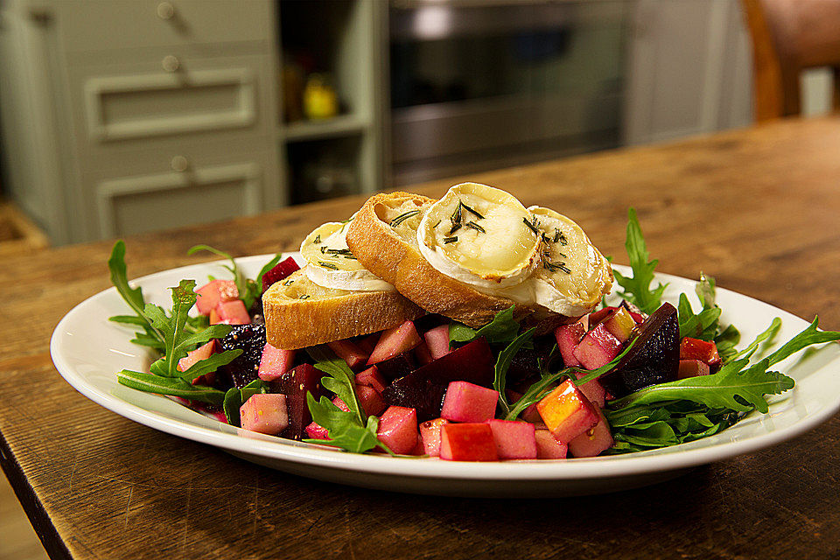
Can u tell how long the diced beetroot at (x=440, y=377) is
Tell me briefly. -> Somewhere around 0.048 m.
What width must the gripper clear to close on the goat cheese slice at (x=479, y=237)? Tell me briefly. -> Best guess: 0.053 m.
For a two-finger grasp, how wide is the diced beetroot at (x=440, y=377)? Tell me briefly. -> Roughly 0.023 m.
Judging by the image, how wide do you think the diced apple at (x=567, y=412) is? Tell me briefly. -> Somewhere near 0.020 m.
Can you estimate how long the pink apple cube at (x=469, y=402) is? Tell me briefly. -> It's 0.022 m long.
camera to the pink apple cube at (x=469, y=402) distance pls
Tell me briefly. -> Its depth is about 0.508 m.
